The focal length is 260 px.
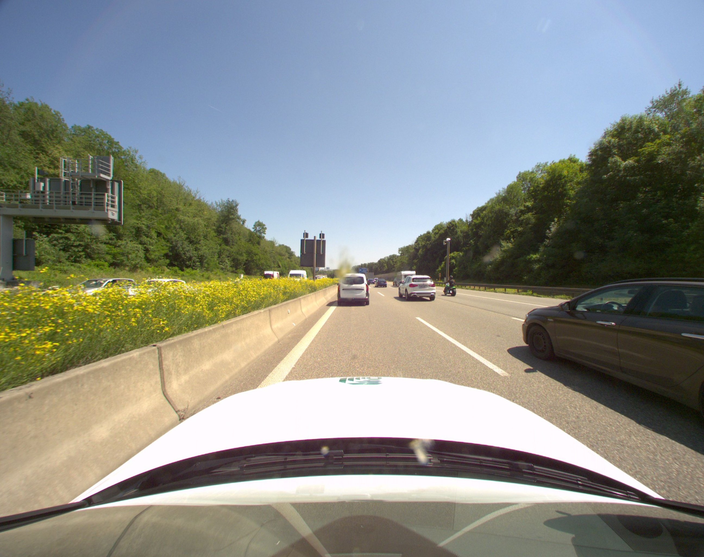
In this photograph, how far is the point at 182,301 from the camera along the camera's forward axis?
3737mm

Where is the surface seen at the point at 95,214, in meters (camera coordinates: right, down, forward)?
(-19.13, -4.48, 19.28)

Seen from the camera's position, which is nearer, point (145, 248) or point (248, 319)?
point (248, 319)

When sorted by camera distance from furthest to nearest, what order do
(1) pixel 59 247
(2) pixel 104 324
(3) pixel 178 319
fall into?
(1) pixel 59 247 > (3) pixel 178 319 > (2) pixel 104 324

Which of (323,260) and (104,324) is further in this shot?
(323,260)

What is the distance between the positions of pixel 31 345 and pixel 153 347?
0.98 metres

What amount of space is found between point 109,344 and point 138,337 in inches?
10.5

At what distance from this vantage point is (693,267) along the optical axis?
17.2 m

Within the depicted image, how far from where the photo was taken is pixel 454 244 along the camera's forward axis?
7536cm

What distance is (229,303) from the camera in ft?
15.2

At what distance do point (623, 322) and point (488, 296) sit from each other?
18.8 m

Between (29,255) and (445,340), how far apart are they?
30767 millimetres

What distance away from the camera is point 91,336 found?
7.66 feet

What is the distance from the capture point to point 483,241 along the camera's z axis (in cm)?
4884

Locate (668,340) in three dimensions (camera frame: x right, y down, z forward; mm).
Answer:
(3339, 668, 2826)

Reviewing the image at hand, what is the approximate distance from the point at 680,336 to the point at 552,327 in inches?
72.2

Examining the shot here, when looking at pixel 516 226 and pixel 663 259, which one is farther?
pixel 516 226

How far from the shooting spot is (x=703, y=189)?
675 inches

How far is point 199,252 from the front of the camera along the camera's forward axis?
2110 inches

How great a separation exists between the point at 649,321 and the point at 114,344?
571cm

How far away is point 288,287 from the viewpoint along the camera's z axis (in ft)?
31.6

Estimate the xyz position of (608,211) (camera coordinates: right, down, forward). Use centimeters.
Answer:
(2147, -553, 2249)

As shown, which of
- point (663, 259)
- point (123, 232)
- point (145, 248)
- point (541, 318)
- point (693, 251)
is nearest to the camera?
point (541, 318)
